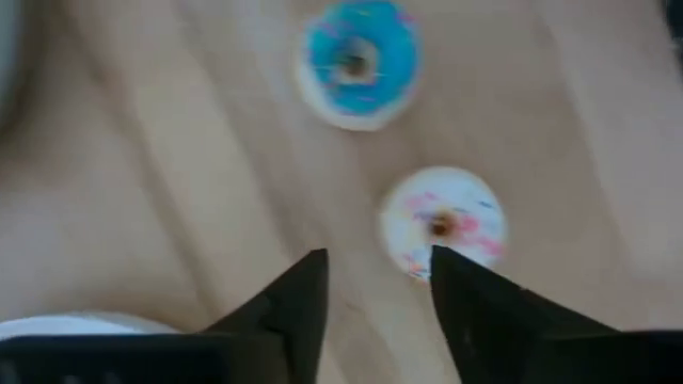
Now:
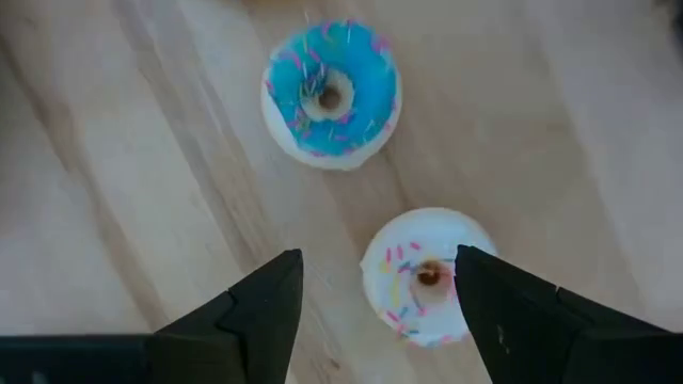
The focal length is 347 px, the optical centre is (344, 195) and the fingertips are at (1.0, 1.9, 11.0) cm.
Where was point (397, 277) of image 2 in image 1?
[411, 225]
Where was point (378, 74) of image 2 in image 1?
[402, 44]
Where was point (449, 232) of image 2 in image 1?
[458, 187]
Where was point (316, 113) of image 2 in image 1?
[345, 78]
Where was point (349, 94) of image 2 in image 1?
[375, 62]
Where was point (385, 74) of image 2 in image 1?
[408, 45]
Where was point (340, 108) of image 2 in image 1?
[367, 74]
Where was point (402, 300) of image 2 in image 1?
[414, 245]
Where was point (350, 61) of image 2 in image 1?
[378, 32]
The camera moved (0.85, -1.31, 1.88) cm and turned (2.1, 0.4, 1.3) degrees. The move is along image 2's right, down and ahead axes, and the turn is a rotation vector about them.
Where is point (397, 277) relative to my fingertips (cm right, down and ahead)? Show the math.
In image 1: (411, 225)
Lens distortion: small
Without the rotation = (411, 225) rotated by (-2.1, -0.4, -1.3) degrees = (410, 236)
Disparity in y = 236 - 277 = -41 px
Pixels from centre = 236 - 195 = 41 px
Depth = (focal length * move down - pixels from centre * move ahead) / disparity = (347 * (-1.31) - 41 * 1.88) / (-41) = (-454.57 - 77.08) / (-41) = -531.65 / (-41) = 13.0 cm
Right of the camera = (x - centre x) * depth / focal length = (397 - 344) * 13.0 / 347 = 2.0 cm
Down from the camera = (y - centre y) * depth / focal length = (277 - 195) * 13.0 / 347 = 3.1 cm
Offset = (right, down, depth) - fingertips = (2.0, 3.1, 13.0) - (1.0, 1.9, 11.0) = (1.0, 1.2, 2.0) cm
Between the fingers? no
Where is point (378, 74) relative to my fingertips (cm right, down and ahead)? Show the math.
In image 1: (402, 44)
Lens distortion: small
Without the rotation = (402, 44) rotated by (-2.1, -0.4, -1.3) degrees = (395, 58)
Disparity in x = 395 - 378 = 17 px
Pixels from centre = 395 - 344 = 51 px
Depth = (focal length * move right - pixels from centre * move ahead) / disparity = (347 * 0.85 - 51 * 1.88) / 17 = (294.95 - 95.88) / 17 = 199.07 / 17 = 11.7 cm
Right of the camera = (x - centre x) * depth / focal length = (378 - 344) * 11.7 / 347 = 1.1 cm
Down from the camera = (y - centre y) * depth / focal length = (74 - 195) * 11.7 / 347 = -4.1 cm
Offset = (right, down, depth) - fingertips = (1.1, -4.1, 11.7) - (1.0, 1.9, 11.0) = (0.1, -6.0, 0.7) cm
Between the fingers? no
